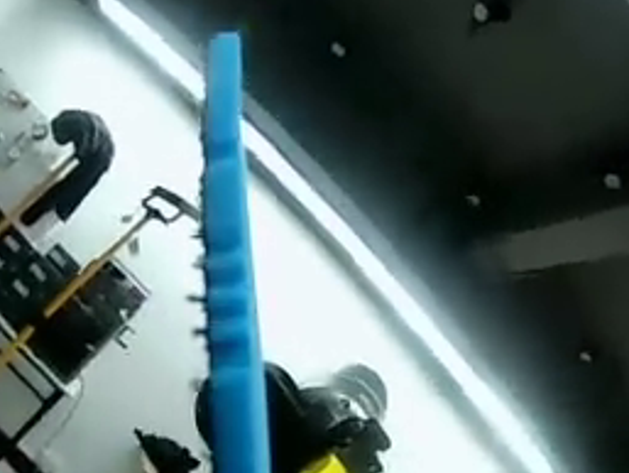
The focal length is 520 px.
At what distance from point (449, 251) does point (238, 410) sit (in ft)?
11.862

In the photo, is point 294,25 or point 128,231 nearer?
point 128,231

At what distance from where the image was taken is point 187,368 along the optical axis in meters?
2.985

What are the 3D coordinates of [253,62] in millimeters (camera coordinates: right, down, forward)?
(-387, -1188, 3352)

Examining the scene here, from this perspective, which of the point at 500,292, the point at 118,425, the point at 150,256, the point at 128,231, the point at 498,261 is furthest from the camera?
the point at 500,292

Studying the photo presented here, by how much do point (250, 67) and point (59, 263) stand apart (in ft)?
5.844

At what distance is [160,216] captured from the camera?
237.1 centimetres

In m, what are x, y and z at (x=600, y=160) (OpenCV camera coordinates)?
(1.551, -0.447, 2.465)

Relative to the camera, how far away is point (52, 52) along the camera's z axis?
3.152 m

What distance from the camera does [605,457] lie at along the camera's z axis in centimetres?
366.9

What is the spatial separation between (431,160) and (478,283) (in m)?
0.921

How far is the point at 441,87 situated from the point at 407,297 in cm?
132.6

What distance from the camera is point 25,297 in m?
2.430

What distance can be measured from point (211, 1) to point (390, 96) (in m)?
1.402

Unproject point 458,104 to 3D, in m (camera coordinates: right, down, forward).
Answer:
(0.891, -0.818, 3.012)

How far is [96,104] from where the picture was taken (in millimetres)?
3177

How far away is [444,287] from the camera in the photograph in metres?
3.481

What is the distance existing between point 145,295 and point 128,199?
0.696m

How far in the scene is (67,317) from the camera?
8.093 ft

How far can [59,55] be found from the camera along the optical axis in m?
3.166

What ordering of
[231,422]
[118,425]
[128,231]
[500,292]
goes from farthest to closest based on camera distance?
[500,292] > [118,425] > [128,231] > [231,422]

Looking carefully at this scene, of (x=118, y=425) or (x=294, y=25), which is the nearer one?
(x=118, y=425)

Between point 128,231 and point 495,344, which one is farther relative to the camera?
point 495,344
